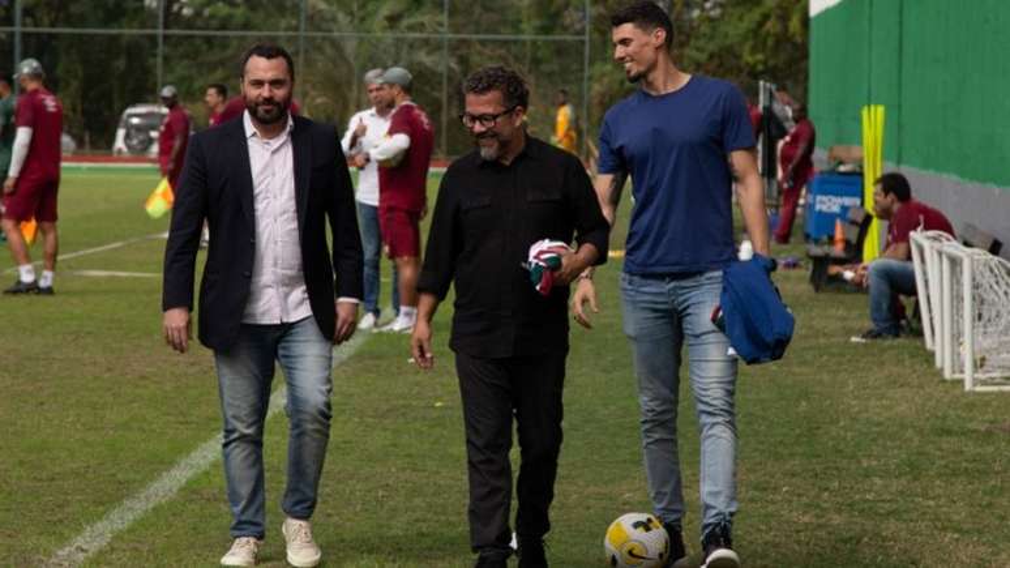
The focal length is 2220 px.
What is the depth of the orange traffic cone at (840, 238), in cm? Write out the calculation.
Endpoints: (840, 219), (839, 253)
Real size ≈ 34.8 cm
Size in pixels = √((840 − 839)² + (253 − 219)²) = 34 px
Depth = focal length × real size ÷ size in pixels = 2220 × 34.8 ÷ 34 = 2272.2 cm
